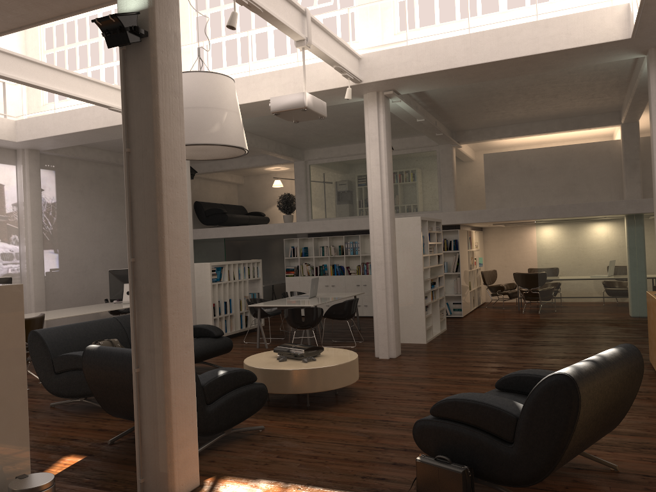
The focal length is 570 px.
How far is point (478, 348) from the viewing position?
37.0ft

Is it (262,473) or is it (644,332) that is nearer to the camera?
(262,473)

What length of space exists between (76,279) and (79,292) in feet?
1.24

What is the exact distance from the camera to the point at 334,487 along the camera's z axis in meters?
4.95

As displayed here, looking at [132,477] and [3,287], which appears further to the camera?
[132,477]

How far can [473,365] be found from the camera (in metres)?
9.68

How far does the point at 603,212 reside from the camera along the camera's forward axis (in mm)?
14071

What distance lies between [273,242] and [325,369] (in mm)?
16268

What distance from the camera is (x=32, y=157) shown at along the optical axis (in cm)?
1463

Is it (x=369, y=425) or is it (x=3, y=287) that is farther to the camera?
(x=369, y=425)

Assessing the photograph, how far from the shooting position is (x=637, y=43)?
340 inches

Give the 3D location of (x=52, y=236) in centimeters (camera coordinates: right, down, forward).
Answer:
(-751, -27, 1547)

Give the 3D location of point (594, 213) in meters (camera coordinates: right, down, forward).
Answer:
(6.63, -0.81, 14.16)

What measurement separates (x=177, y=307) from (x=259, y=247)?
61.6ft

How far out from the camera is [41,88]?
962 cm

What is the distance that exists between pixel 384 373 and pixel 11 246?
34.2 ft

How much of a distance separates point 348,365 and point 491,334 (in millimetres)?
6266

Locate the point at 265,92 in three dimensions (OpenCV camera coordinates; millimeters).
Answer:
(-1187, -2917, 10800)

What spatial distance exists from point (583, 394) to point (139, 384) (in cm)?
354

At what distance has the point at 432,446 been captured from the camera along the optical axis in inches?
190

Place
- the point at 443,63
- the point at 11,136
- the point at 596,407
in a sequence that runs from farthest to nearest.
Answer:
the point at 11,136 > the point at 443,63 > the point at 596,407

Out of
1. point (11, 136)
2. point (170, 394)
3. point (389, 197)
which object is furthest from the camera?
point (11, 136)

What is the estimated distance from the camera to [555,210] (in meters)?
14.5
